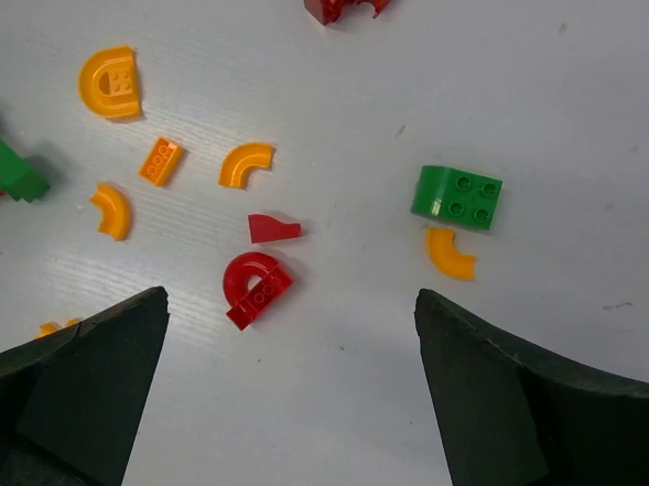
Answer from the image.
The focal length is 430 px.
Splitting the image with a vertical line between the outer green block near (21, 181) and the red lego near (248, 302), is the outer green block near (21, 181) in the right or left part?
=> left
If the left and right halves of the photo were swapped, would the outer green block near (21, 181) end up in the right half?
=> yes
